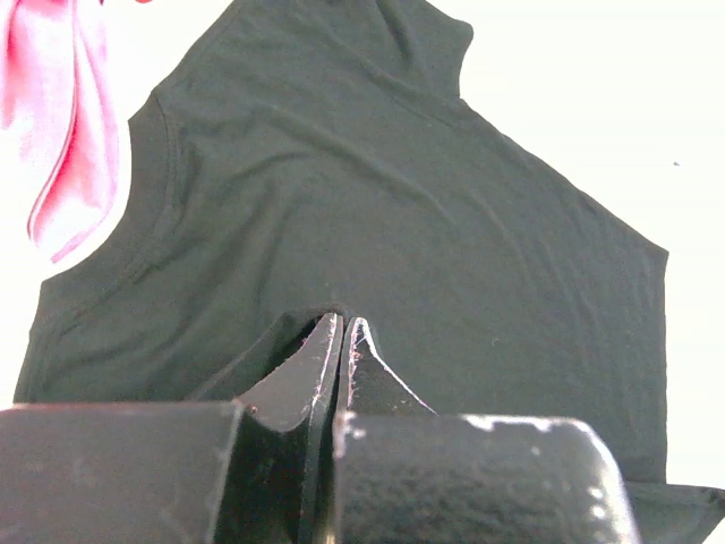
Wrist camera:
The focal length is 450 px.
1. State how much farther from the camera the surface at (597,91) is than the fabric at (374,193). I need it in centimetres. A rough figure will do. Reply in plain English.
My estimate is 21 cm.
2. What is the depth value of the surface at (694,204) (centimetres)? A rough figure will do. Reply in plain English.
About 76 cm from the camera.
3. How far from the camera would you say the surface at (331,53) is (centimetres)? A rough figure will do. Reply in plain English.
About 40 cm.
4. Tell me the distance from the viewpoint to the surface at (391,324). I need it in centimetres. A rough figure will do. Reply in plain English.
Somewhere near 38 cm.
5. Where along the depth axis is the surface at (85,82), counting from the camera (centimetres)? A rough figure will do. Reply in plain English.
Roughly 24 cm.
